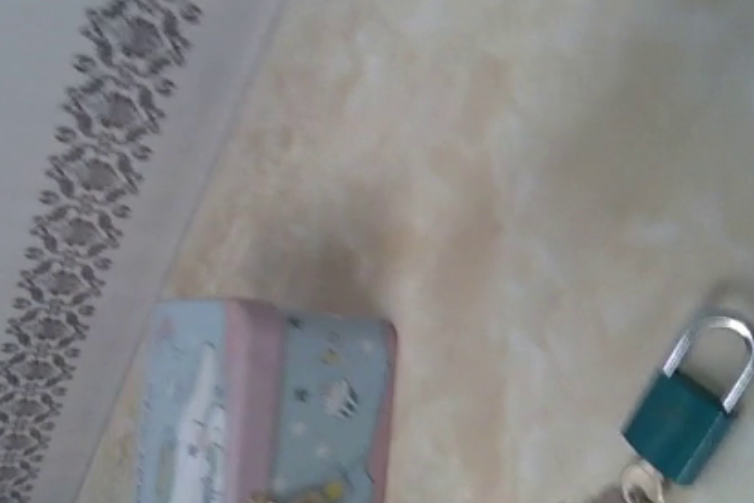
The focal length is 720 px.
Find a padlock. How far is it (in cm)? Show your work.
Location: (678, 423)
Endpoints: (652, 466), (743, 320)
Span in the image = sqrt((743 - 652)^2 + (466 - 320)^2) = 172 px
True span ≈ 4.7 cm
Depth = focal length * true span / span in the image = 720 * 4.7 / 172 = 19.7 cm
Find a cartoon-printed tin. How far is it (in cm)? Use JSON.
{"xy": [268, 401], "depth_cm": 28.7}
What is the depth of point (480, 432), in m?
0.275
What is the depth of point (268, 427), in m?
0.288
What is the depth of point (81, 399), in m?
0.750
